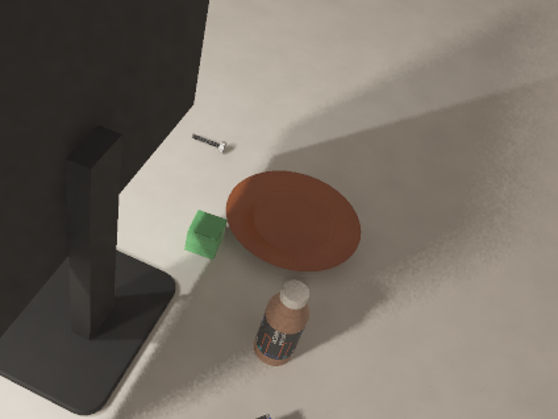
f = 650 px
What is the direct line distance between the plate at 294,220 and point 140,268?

24.4 centimeters.

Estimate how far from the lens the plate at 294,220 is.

94.3 centimeters.

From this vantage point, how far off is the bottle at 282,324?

71.2 centimeters.

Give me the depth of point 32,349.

69.8 centimeters.

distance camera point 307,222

94.6 centimeters.

